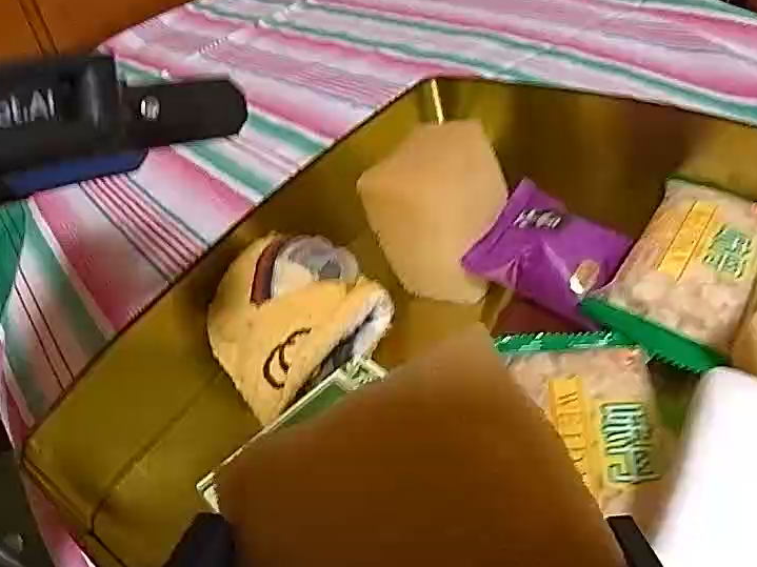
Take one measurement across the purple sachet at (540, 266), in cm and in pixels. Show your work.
Actual size ≈ 3.8 cm
Opposite edges: (526, 297), (566, 211)
Apparent size = √((566 − 526)² + (297 − 211)²) = 95 px
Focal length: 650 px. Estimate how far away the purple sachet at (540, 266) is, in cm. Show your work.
Depth = focal length × actual size / apparent size = 650 × 3.8 / 95 = 26.0 cm
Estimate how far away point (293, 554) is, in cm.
10.7
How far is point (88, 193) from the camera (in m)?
0.428
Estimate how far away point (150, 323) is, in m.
0.233
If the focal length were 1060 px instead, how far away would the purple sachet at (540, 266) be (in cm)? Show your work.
Depth = focal length × actual size / apparent size = 1060 × 3.8 / 95 = 42.4 cm
